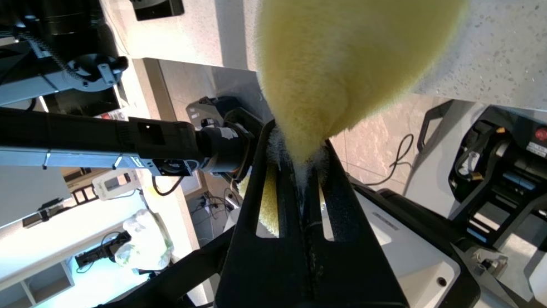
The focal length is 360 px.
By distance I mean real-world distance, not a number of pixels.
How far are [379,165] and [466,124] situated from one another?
0.61m

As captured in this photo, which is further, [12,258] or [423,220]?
[12,258]

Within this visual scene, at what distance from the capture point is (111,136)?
48.5cm

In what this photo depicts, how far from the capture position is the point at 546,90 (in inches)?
11.05

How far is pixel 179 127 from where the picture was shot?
1.955 feet

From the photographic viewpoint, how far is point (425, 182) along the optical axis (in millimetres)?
1166

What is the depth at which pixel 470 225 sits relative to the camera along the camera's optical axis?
0.92 m

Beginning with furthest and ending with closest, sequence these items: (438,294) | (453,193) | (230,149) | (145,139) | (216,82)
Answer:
(216,82)
(453,193)
(230,149)
(145,139)
(438,294)

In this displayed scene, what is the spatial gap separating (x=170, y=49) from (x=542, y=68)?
754 millimetres

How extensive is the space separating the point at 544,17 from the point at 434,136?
0.88m

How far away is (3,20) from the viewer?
310 millimetres

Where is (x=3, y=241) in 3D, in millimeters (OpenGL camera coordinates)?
(-2180, -702, -2781)

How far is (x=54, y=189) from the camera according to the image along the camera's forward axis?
1.52 metres

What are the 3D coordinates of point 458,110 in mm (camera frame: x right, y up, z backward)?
(507, 120, -1006)

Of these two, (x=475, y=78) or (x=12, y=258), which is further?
(x=12, y=258)

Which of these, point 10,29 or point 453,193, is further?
point 453,193

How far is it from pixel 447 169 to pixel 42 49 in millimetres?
1071

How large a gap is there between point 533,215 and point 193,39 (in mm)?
1052

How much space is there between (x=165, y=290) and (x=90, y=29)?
262 mm

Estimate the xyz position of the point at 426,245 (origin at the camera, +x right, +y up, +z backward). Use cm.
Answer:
(19.1, -11.5, -46.2)

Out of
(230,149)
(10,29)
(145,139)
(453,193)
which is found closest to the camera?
(10,29)

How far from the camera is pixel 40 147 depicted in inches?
16.17

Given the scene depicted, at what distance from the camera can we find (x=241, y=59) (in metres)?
0.61
